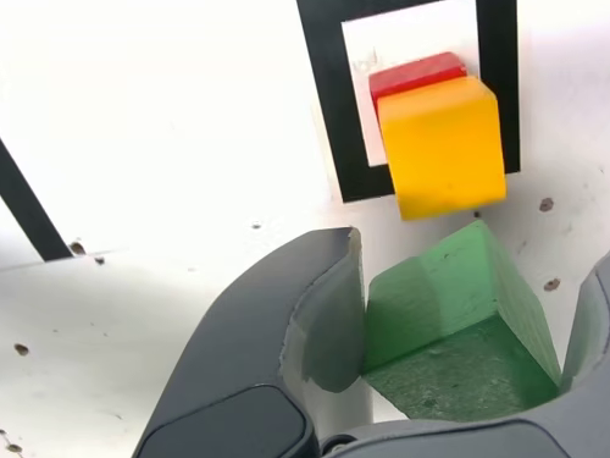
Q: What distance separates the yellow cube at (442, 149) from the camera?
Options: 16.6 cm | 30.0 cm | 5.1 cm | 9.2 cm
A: 16.6 cm
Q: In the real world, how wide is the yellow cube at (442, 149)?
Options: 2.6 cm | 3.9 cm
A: 3.9 cm
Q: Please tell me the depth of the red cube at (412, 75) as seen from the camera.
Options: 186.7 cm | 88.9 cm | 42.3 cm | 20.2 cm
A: 20.2 cm
